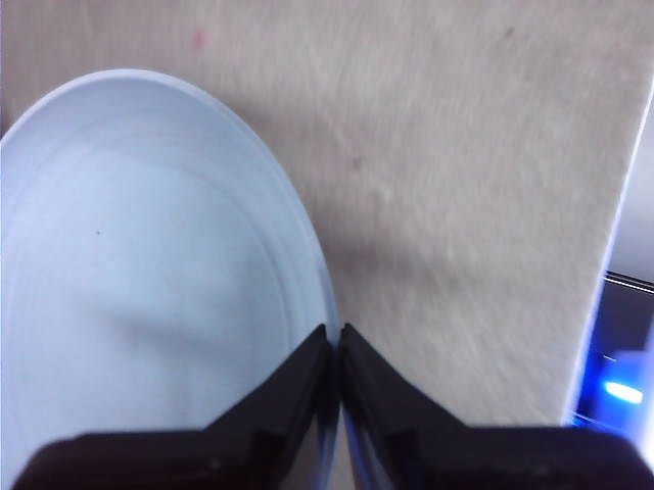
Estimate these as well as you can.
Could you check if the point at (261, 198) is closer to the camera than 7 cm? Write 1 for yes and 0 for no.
0

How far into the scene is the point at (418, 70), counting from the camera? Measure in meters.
0.254 m.

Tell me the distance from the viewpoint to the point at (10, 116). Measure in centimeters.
33.0 cm.

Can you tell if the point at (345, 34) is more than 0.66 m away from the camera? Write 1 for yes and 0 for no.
0

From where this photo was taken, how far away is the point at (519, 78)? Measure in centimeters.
23.9 cm.

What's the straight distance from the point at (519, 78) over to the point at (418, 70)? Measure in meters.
0.052 m.

